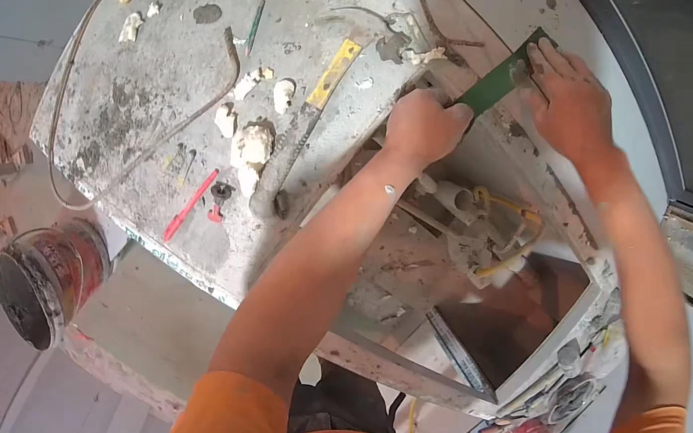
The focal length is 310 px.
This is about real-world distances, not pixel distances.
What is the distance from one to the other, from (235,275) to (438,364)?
1.22 metres

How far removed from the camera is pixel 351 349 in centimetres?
54.7

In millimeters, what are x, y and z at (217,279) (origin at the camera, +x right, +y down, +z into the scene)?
(-212, 100, 467)

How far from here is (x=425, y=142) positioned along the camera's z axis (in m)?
0.32

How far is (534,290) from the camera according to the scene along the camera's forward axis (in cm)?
125.4

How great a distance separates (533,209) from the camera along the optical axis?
2.473 feet

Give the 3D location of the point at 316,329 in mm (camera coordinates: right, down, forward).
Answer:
(-31, 111, 290)

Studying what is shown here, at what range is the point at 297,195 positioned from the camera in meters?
0.45

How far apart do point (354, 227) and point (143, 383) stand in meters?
1.84

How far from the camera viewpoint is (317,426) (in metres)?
0.53

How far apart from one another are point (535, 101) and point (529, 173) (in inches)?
8.44

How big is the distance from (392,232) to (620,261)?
91.9cm

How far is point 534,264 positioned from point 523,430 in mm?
792

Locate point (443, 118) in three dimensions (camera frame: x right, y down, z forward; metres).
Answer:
(0.106, -0.109, 0.319)

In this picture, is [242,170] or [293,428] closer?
[242,170]

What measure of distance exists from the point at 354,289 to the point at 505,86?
1.10 metres

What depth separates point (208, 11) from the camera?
34.4cm

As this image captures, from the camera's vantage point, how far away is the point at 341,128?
1.422 ft

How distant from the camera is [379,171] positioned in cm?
30.7
